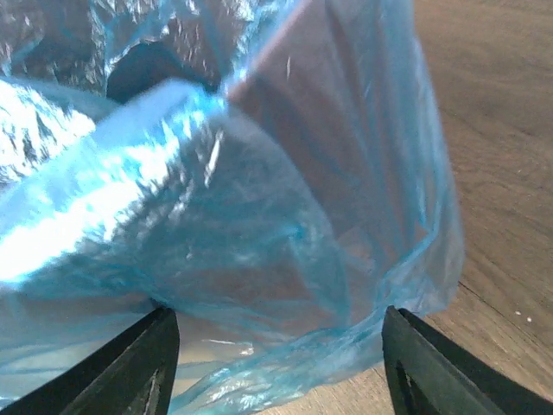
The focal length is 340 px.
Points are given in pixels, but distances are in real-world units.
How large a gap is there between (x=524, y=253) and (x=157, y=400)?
0.997 ft

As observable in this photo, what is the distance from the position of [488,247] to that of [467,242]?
0.016 meters

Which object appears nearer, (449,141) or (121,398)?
(121,398)

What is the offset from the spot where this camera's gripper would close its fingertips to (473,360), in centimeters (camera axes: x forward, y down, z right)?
(-3.2, -0.5, 3.6)

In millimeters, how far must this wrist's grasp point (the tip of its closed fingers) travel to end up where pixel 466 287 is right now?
248

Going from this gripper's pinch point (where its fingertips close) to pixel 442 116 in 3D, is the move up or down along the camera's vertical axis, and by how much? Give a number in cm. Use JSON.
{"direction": "up", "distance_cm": 13.4}

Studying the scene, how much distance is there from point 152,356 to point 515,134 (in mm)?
373

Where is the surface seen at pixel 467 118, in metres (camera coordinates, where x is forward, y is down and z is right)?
(0.352, -0.094, 0.202)

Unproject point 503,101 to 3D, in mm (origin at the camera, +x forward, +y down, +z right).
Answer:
(343, -109, 235)

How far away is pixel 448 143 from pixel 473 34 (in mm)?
160

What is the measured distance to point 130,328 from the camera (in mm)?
77

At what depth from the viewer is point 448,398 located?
6.3cm

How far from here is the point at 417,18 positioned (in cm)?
44.8

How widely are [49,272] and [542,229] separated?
341 millimetres

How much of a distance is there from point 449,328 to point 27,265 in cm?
29.5

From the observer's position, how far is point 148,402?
8.0 centimetres

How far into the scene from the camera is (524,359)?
9.68 inches

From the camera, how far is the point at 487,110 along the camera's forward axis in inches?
13.63

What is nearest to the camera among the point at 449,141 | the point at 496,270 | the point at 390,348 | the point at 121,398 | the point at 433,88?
the point at 121,398

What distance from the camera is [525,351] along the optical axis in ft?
0.812

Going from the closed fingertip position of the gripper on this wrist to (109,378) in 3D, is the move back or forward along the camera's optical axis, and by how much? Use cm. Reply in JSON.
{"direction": "back", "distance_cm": 3.4}

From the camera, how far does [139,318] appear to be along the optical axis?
91 millimetres

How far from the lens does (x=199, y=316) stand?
3.85 inches

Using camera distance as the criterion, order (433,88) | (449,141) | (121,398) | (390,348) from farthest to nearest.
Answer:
1. (433,88)
2. (449,141)
3. (390,348)
4. (121,398)

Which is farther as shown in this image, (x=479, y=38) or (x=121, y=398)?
(x=479, y=38)

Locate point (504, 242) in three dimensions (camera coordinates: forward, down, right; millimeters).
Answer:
(286, 30, 196)

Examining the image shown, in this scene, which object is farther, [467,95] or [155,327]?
[467,95]
